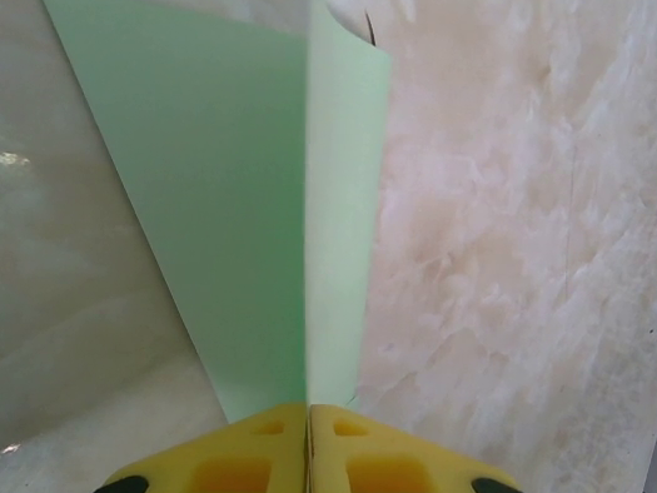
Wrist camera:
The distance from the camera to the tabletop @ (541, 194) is 0.212m.
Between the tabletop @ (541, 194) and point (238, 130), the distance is 0.153m.
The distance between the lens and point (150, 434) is 0.108m.
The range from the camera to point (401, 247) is 0.154m.
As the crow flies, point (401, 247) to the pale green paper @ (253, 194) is 0.060m.
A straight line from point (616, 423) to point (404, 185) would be 0.332m long.
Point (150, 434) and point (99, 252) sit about 0.044m from each other.
